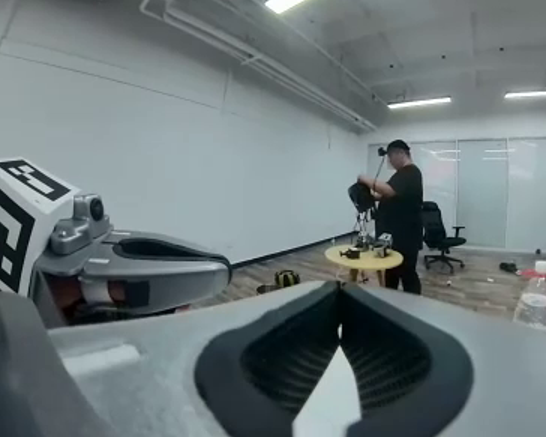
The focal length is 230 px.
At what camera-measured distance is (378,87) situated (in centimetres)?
400.8

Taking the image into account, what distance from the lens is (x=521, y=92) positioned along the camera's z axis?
1.698 m

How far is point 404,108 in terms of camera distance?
13.841 ft

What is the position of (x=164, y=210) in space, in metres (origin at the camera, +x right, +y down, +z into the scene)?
(-1.217, -0.055, 2.562)

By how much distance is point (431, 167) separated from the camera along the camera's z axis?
3.956m

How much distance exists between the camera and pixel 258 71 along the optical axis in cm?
268.2

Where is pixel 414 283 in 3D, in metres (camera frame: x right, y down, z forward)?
(1.145, 0.597, 1.645)

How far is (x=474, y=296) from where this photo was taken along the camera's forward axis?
1860 millimetres

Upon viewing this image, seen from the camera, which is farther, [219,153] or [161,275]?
[219,153]

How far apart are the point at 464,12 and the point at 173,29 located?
3.822m

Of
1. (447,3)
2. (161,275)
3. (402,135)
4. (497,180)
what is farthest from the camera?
(402,135)

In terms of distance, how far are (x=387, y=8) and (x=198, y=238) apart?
389.5 centimetres

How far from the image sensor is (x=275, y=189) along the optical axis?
3529 millimetres

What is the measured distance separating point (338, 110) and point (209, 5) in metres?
2.756

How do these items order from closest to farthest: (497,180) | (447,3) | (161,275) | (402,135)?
(161,275) → (447,3) → (497,180) → (402,135)

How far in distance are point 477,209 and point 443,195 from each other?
79.3 cm

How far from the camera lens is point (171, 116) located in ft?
7.866

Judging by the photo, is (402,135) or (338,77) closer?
(338,77)

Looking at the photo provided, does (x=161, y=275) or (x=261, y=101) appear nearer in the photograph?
(x=161, y=275)

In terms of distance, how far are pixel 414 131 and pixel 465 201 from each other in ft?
6.521

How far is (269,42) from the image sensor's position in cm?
269.3

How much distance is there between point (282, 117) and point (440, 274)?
11.163 ft

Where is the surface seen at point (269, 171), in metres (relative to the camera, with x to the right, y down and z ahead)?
(-0.071, -0.693, 3.399)
